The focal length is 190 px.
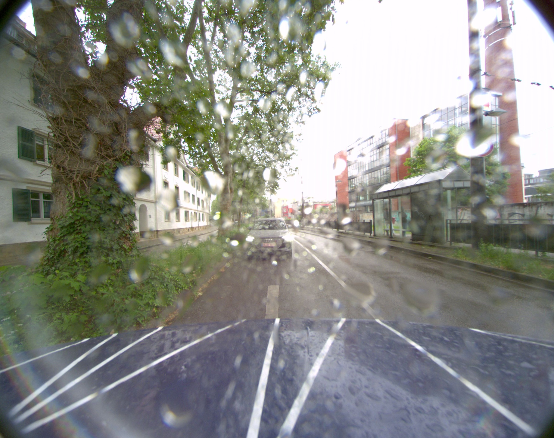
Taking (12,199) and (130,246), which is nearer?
(130,246)

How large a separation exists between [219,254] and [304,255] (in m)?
3.63

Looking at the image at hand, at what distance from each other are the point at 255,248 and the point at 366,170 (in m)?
39.5

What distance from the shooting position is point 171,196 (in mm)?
23711

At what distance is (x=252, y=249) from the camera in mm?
7155

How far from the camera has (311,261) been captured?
295 inches

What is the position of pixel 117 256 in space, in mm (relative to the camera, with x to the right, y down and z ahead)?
(-2659, 582, 3209)

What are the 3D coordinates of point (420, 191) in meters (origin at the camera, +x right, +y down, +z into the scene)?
(6.21, -1.30, 8.52)

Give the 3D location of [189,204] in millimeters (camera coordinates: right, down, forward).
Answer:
(-13869, -2595, 30414)

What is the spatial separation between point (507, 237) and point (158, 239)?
78.2 feet

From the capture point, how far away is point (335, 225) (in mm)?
17704

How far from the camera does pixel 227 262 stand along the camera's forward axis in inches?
285

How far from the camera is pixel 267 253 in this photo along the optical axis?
716cm

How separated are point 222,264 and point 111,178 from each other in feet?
14.0

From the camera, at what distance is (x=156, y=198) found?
20031 millimetres

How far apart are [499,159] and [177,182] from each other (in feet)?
144

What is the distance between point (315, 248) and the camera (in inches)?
412

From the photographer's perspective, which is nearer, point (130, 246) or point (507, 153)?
point (130, 246)

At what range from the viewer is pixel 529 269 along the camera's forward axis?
4743mm

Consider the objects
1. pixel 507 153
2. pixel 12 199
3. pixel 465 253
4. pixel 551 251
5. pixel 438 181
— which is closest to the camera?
pixel 551 251

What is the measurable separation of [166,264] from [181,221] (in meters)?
21.7

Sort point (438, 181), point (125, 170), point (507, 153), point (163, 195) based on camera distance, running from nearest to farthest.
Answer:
point (125, 170)
point (438, 181)
point (163, 195)
point (507, 153)

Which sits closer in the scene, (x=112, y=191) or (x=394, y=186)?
(x=112, y=191)
